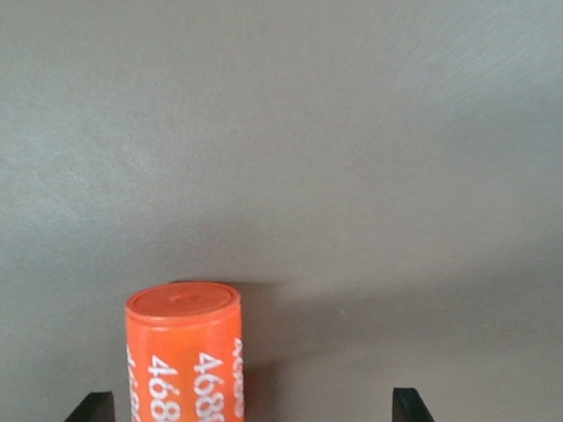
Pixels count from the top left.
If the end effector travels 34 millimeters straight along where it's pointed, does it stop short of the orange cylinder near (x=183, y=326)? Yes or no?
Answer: No
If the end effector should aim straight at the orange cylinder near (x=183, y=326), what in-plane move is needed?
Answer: 29 millimeters to the left and 22 millimeters up
